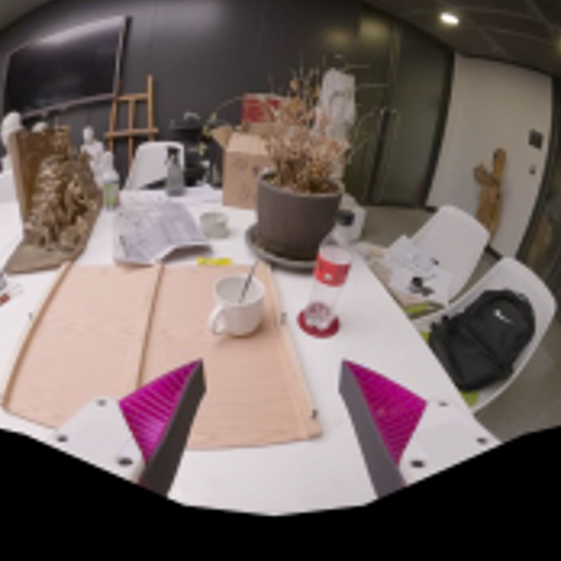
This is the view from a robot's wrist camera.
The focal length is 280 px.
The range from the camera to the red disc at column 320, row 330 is 56.4 centimetres.
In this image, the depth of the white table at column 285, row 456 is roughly 34.6 centimetres.
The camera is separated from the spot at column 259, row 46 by 186.5 centimetres.
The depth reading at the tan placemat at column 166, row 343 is 47.7 centimetres.
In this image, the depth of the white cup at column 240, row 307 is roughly 46.4 centimetres.
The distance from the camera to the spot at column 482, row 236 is 108.4 centimetres.
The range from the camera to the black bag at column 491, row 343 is 74.0 centimetres.
